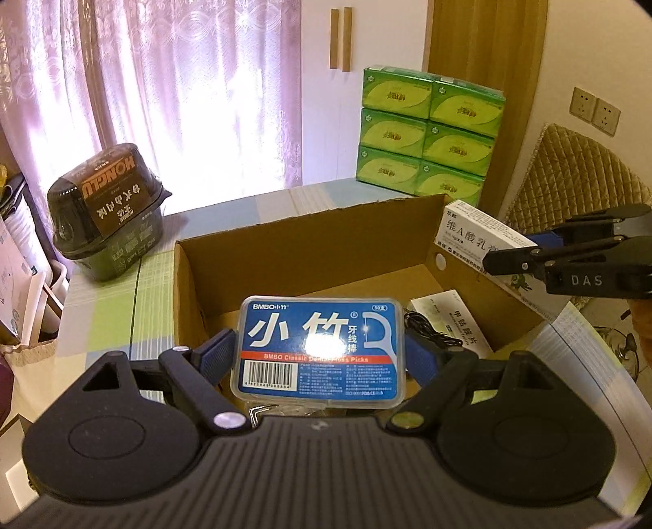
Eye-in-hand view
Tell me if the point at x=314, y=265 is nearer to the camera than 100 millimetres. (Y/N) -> N.
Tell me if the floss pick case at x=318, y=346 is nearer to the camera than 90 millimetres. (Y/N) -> N.
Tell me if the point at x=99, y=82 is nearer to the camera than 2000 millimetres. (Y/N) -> Y.
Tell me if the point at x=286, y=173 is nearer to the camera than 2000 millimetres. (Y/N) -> Y.
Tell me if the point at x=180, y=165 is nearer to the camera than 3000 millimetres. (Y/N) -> Y.
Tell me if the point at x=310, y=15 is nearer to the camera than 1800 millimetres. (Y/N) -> Y.
